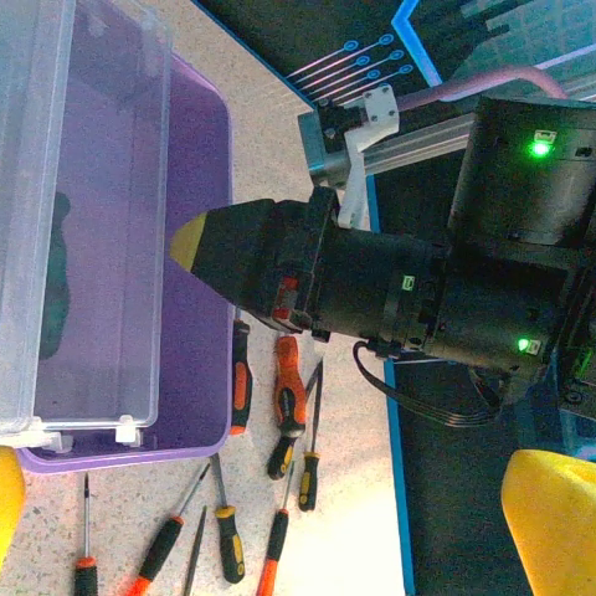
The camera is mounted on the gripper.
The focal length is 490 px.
**Question:** What sign is the purple tub at (189,427)'s horizontal offset from centre if rightward counts as positive, negative or positive? Answer in JSON.
**Answer:** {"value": "negative"}

**Question:** If the purple tub at (189,427) were slid sideways to the farther side edge of the photo, which edge would it reach, left or right? Answer in JSON.
**Answer:** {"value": "right"}

